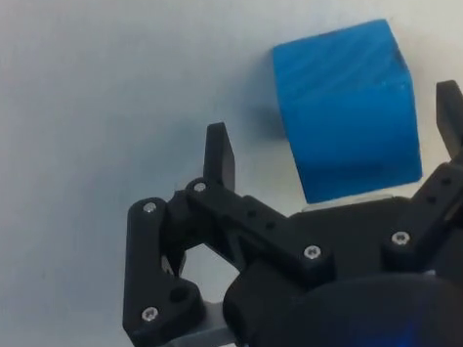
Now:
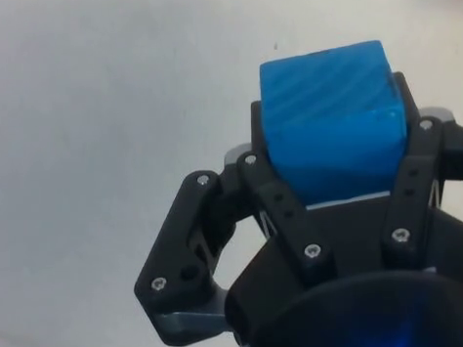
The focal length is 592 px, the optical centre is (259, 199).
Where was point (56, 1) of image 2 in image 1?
[40, 33]
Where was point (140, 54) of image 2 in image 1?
[161, 112]
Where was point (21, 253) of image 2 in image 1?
out of view
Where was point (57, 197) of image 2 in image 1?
[35, 283]
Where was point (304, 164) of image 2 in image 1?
moved
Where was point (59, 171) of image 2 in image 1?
[38, 253]
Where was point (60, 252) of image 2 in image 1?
[37, 344]
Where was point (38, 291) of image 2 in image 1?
out of view
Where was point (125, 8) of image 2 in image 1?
[144, 49]
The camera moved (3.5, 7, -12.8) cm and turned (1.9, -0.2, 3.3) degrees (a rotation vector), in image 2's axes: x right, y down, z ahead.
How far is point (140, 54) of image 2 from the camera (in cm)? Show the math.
Match in image 1: (161, 112)
Lens distortion: small
Without the rotation = (161, 112) rotated by (-1.9, 0.2, -3.3) degrees = (159, 138)
Disparity in y = 138 - 54 = 84 px
Pixels from centre = 138 - 199 = -61 px
Depth = (focal length · move down - pixels from centre · move ahead) / disparity = (592 · 7 - (-61) · (-12.8)) / 84 = (4144 - 780.8) / 84 = 3363.2 / 84 = 40.0 cm
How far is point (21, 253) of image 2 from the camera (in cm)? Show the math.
Match in image 1: out of view, so can't triangulate
Depth ≈ 51.5 cm
